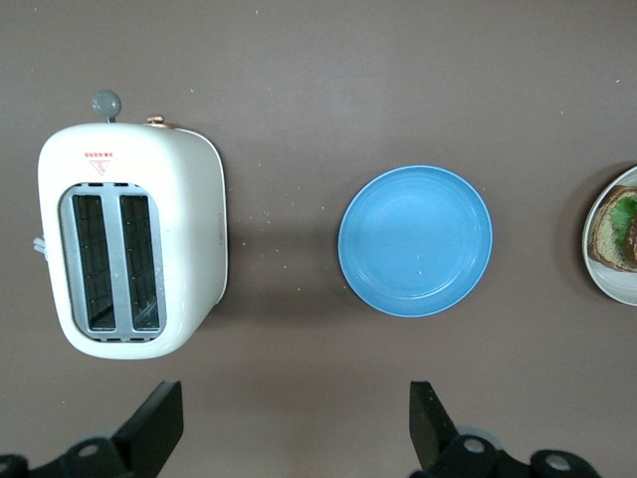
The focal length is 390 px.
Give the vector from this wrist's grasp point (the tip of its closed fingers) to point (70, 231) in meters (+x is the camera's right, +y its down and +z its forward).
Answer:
(-0.214, -0.073, 0.177)

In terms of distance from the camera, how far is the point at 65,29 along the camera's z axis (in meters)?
0.451

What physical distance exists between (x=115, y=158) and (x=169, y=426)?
10.28 inches

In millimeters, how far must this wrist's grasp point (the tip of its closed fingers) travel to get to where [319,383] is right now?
418

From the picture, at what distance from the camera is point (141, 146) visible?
1.076 ft

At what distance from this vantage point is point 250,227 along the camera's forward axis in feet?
1.663

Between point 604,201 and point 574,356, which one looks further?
point 574,356

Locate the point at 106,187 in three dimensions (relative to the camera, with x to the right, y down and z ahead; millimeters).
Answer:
(-188, -48, 333)

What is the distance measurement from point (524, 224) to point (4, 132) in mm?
674

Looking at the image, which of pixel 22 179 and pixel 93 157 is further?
pixel 22 179

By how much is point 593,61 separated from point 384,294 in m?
0.389

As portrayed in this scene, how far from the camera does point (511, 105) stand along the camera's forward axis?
482mm

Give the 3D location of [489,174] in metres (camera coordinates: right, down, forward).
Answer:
(0.218, -0.089, 0.500)

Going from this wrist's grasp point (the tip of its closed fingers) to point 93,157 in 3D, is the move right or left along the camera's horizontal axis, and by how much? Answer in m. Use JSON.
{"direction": "left", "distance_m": 0.183}

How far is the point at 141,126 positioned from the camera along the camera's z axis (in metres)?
0.339

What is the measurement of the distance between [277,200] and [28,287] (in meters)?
0.357

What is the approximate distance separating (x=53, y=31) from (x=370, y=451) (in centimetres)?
70.1

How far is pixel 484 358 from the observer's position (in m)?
0.555

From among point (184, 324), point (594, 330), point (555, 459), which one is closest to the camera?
point (555, 459)

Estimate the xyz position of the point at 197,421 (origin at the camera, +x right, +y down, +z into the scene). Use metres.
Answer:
(-0.183, 0.264, 0.566)

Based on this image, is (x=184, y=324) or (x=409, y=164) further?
(x=409, y=164)

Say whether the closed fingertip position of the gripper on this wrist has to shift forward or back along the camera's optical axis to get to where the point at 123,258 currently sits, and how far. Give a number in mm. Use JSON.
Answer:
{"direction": "forward", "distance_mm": 186}

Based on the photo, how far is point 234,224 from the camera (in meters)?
0.505

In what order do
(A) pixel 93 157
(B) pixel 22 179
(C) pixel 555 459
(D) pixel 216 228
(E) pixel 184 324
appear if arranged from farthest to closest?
(B) pixel 22 179
(D) pixel 216 228
(E) pixel 184 324
(A) pixel 93 157
(C) pixel 555 459

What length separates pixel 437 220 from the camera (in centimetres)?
50.5

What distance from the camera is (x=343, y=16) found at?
0.456 metres

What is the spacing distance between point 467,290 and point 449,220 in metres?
0.096
